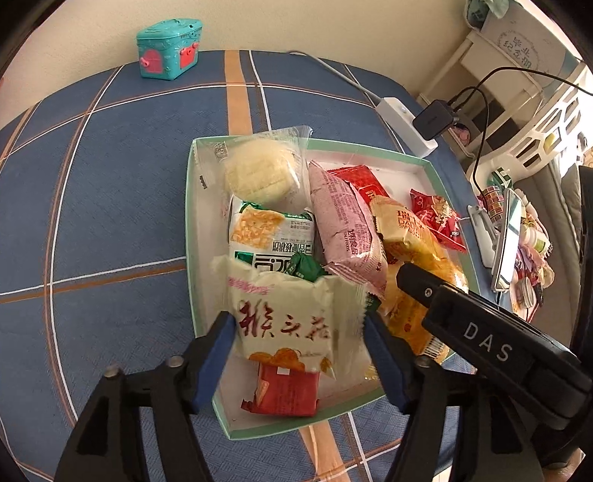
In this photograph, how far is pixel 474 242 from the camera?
0.293 metres

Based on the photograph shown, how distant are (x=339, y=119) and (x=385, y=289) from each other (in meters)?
0.237

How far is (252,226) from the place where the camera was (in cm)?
15.0

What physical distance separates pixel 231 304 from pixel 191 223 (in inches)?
2.81

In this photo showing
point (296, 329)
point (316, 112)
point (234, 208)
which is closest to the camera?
point (296, 329)

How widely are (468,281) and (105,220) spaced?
393 millimetres

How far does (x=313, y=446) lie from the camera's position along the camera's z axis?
0.436ft

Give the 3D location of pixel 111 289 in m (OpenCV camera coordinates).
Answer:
(-0.145, 0.035, 0.137)

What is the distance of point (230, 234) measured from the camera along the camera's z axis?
144 millimetres

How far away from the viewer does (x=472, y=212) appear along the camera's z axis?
318mm

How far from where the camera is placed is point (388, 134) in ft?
1.029

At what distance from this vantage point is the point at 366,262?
0.449ft

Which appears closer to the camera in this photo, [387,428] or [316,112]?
[387,428]

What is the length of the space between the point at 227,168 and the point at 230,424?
183mm

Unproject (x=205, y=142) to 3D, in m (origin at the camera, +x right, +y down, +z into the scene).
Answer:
(-0.078, -0.086, 0.177)

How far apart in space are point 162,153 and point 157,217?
2.79 inches

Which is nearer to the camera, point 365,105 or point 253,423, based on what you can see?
point 253,423

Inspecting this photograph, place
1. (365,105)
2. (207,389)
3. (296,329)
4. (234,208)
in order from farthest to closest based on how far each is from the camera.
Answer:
(365,105) > (234,208) > (296,329) > (207,389)

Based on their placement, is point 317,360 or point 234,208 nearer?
point 317,360

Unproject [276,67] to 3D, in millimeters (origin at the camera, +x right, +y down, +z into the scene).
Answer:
(-32, -284, 303)

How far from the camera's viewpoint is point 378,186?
24.0 cm

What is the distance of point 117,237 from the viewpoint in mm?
153

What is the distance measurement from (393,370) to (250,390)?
0.116 meters
